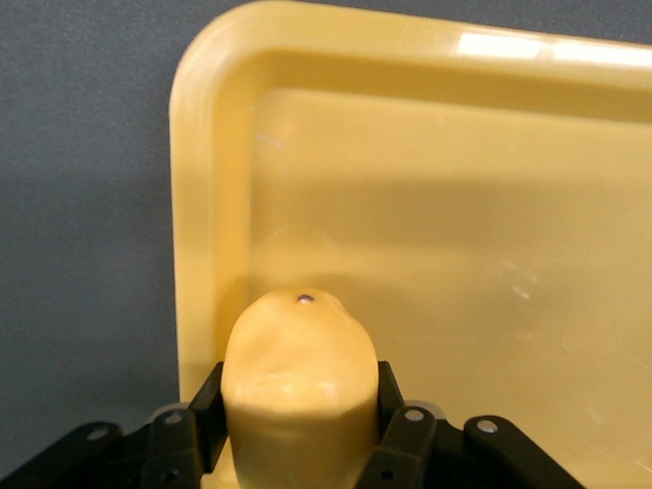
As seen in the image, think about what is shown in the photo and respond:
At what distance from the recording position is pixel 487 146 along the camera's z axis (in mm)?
172

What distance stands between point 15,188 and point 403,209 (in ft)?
0.534

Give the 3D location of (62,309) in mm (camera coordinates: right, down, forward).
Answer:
(-121, 27, 178)

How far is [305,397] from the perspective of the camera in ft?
0.399

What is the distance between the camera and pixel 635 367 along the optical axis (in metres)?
0.217

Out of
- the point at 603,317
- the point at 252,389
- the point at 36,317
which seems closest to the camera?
the point at 252,389

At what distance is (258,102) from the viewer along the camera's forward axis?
6.06 inches

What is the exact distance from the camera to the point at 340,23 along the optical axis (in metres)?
0.135

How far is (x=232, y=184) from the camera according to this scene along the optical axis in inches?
6.06

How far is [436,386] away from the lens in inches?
8.15

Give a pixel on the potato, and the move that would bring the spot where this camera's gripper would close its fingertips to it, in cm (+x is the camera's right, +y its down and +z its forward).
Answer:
(299, 393), offset (0.1, -1.7, -4.2)

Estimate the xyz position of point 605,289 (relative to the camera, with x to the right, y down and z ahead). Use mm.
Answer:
(142, 21, 201)

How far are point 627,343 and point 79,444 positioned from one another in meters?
0.252

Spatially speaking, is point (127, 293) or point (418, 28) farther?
point (127, 293)

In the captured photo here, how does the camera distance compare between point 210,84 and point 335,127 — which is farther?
point 335,127

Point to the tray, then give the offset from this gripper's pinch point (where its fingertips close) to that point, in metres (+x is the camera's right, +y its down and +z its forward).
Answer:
[458, 234], offset (0.071, -0.069, 0.019)

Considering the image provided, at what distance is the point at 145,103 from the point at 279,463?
0.142 meters

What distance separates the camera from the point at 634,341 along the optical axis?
0.212 metres
